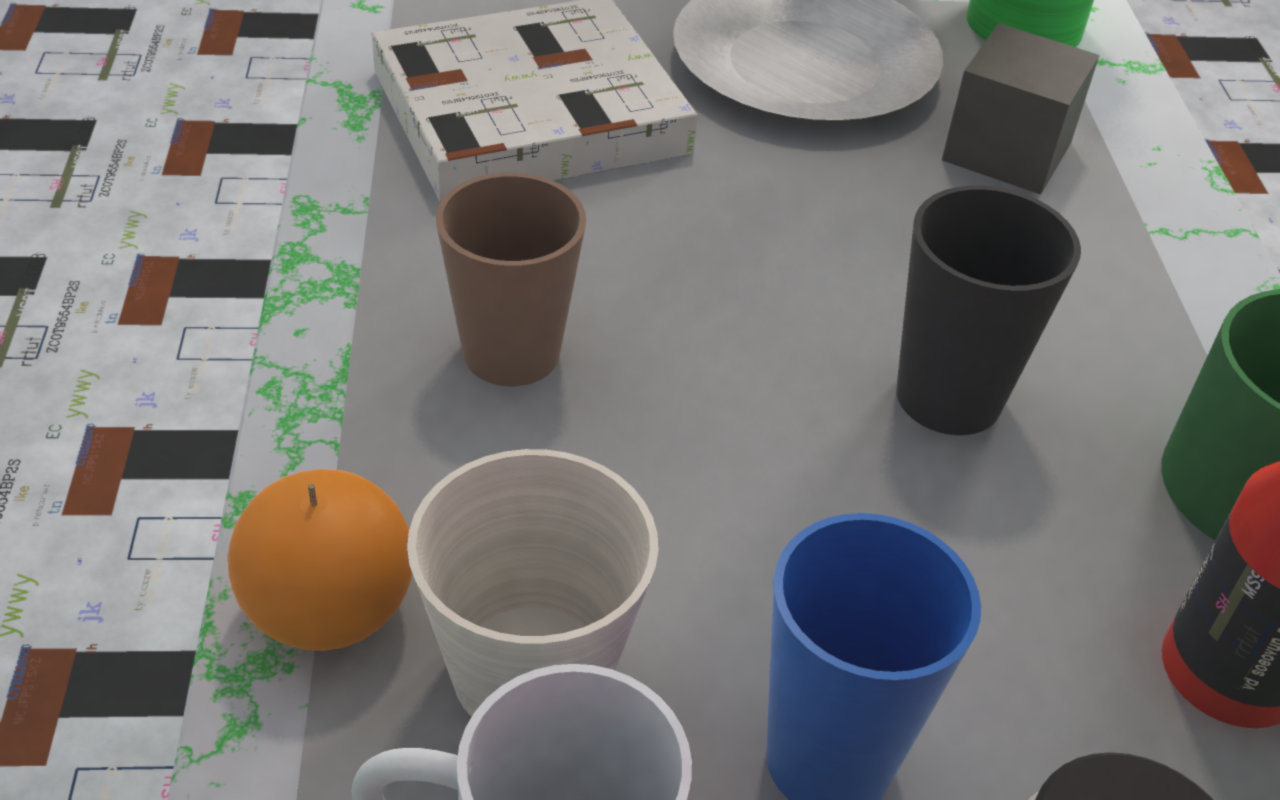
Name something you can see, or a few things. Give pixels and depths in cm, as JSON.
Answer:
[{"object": "cup", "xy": [530, 566], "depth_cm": 57.7}]

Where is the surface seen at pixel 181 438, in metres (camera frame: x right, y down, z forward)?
(-0.480, 0.040, 1.527)

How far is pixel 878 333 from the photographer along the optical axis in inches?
28.61

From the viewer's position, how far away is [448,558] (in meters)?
0.548

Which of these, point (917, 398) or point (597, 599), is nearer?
point (597, 599)

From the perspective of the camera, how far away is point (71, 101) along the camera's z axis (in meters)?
1.941

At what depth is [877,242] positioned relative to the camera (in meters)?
0.778

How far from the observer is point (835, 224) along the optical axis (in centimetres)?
78.7

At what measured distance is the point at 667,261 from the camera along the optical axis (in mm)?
756

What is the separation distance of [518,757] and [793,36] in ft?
1.842

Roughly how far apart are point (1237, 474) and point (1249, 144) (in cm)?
159.3

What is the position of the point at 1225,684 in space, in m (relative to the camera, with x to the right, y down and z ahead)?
(0.226, 0.110, 0.563)

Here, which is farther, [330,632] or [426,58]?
[426,58]

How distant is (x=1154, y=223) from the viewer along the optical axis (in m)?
0.807

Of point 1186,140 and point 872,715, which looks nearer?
point 872,715

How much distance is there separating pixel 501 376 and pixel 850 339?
0.175 m

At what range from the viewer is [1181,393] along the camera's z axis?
709 mm

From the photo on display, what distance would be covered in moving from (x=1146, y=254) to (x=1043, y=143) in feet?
0.268
